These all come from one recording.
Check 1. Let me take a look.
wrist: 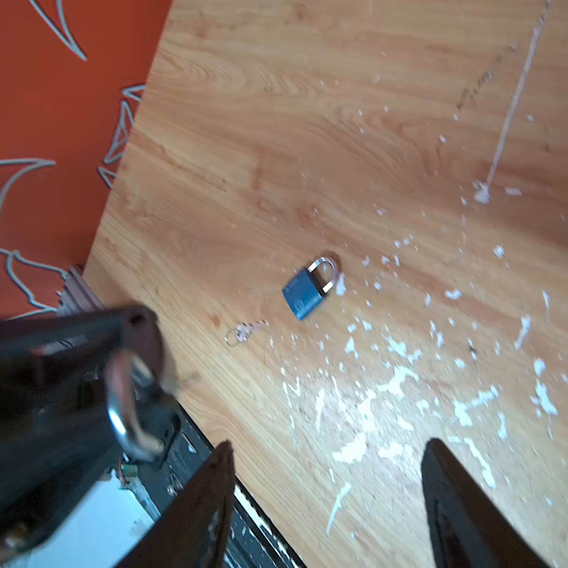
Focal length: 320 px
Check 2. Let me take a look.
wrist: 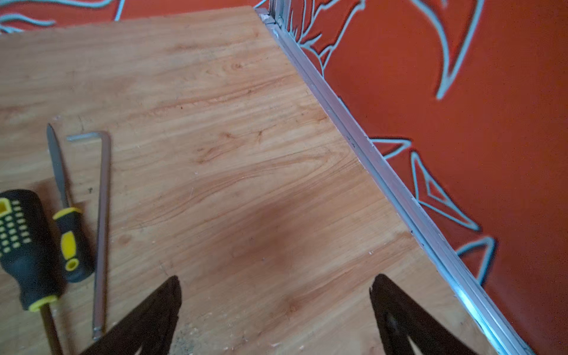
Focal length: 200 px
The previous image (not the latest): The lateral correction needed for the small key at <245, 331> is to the left.
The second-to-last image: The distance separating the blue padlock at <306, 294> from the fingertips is 21.8 cm.
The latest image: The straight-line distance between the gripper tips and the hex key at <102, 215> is 18.1 cm.
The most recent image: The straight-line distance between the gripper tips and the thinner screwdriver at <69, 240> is 17.9 cm.
